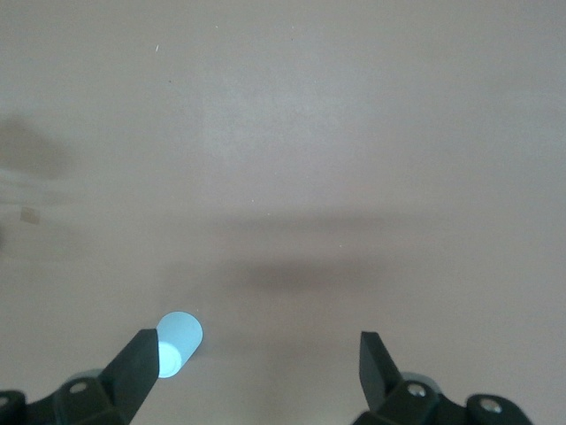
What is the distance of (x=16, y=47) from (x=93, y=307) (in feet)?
1.346

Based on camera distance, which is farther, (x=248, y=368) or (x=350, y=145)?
(x=248, y=368)

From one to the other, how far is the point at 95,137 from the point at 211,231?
227 mm

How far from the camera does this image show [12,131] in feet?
1.694

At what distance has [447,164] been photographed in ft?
1.696

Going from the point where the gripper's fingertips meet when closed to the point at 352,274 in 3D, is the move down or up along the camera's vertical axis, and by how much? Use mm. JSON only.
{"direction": "down", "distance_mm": 36}

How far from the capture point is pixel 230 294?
0.555 metres

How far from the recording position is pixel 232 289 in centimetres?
55.3

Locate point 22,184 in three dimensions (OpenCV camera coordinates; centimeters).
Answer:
(-41.0, -4.6, 52.9)

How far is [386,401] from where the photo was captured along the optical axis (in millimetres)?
103

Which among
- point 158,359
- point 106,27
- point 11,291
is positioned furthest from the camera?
point 11,291

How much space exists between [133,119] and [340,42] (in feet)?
1.066

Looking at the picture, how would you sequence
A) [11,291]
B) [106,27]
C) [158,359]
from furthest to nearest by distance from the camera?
[11,291] → [106,27] → [158,359]

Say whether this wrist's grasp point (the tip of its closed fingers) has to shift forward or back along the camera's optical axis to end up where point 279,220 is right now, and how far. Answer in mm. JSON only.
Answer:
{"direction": "forward", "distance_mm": 370}

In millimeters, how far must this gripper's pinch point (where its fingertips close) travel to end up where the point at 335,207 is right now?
383

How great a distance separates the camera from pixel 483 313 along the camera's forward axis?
0.555 meters

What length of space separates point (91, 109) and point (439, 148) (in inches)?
20.77

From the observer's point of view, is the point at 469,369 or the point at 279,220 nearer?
the point at 279,220

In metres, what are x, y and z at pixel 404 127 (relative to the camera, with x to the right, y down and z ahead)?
(0.178, -0.128, 0.509)

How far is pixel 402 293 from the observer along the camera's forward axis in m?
0.551

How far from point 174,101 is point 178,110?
14mm

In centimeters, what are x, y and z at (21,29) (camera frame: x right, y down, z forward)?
(-38.2, -26.7, 49.3)

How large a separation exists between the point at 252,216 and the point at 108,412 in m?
0.440

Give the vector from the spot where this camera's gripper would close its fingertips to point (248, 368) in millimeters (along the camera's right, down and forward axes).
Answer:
(-52, 202, 412)

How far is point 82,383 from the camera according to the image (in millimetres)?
108

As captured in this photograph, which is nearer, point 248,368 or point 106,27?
point 106,27

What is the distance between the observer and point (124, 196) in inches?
20.89
